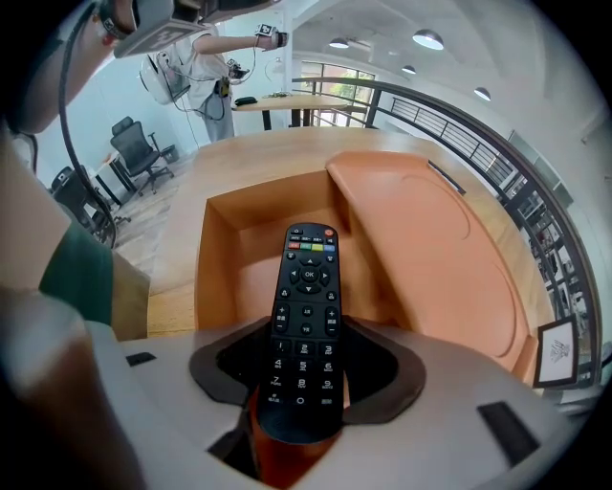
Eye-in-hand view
[request] Answer this for the image: point x=194, y=206 closer to the camera than the terracotta rectangular container seen at x=226, y=225? Write 1 for yes and 0 for no. (Use can't see it if it's out of view.)
[reply] 0
[request] Looking at this photo, what's the depth of point x=237, y=281? (Unit: cm) A rough figure will do. Write numbers in words.
[reply] Thirteen centimetres.
[request] What's the camera's distance to point x=336, y=172? (Unit: cm) A rough figure will do. Write numbers in words.
[reply] Twelve centimetres.
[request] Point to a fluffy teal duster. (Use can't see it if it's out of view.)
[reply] can't see it
[request] Need depth of the slim black button-covered remote control from the camera. (Unit: cm) A rough figure will do. Write numbers in words. (Use can't see it if it's out of view.)
[reply] Nine centimetres.
